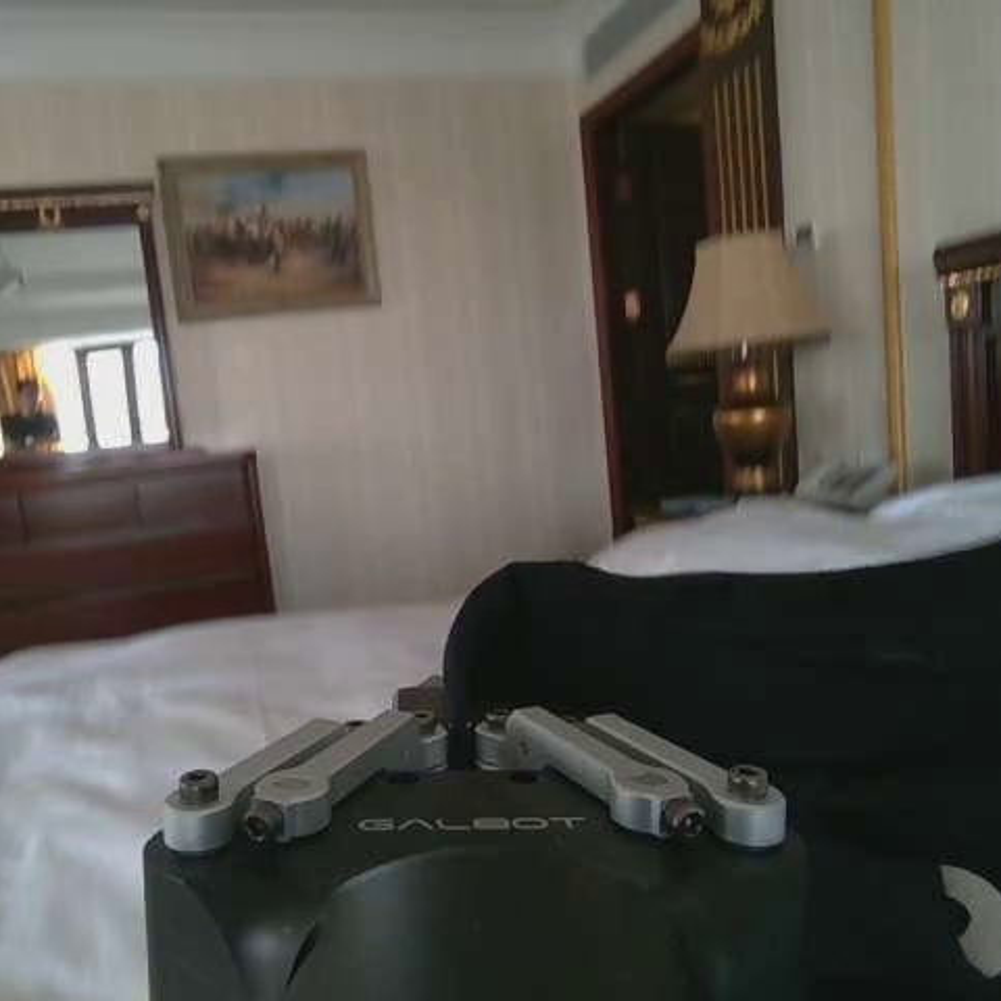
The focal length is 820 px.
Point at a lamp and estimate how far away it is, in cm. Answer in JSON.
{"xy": [747, 307], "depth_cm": 220.8}
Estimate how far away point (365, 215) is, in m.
3.302
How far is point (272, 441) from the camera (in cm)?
328.6
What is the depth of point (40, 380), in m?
3.007
